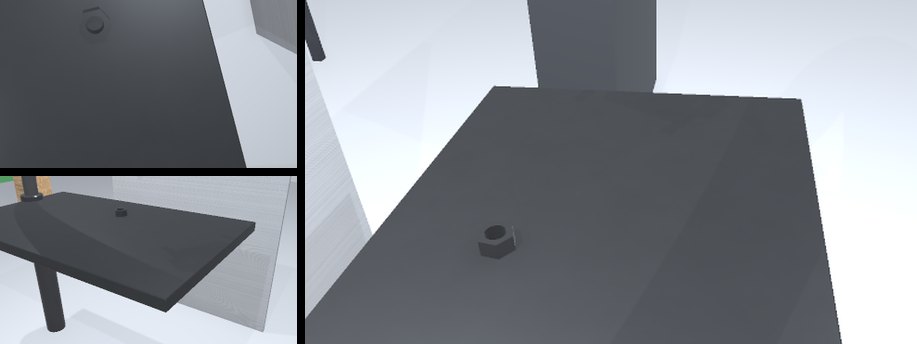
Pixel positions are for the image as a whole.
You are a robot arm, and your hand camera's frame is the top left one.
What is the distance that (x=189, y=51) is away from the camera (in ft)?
1.637

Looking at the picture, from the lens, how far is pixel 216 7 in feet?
3.818

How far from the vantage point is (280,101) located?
1379 millimetres

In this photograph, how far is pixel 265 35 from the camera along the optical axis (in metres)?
1.171

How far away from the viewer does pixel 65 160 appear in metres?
0.533

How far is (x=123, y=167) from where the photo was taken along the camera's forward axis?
56.1cm

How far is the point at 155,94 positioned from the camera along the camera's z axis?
0.517 m
